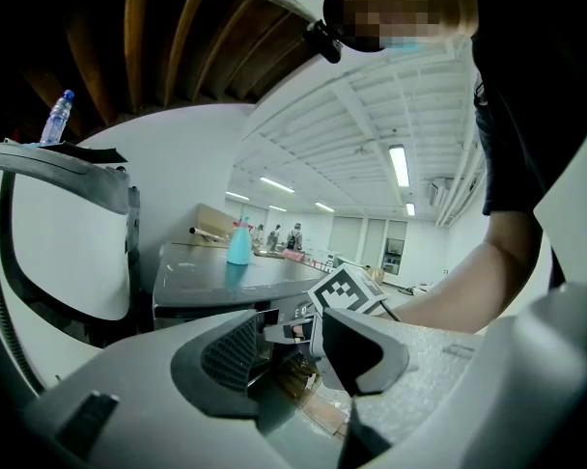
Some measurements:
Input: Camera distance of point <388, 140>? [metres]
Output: 1.566 m, roughly.
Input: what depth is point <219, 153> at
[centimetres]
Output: I'd say 145.8 cm.
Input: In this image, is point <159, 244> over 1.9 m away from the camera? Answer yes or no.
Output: No.
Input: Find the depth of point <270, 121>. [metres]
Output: It's about 1.640 m away.
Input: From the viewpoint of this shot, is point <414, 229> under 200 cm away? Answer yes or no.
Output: No.
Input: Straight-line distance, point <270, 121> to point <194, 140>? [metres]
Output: Around 1.011 m, point to point.
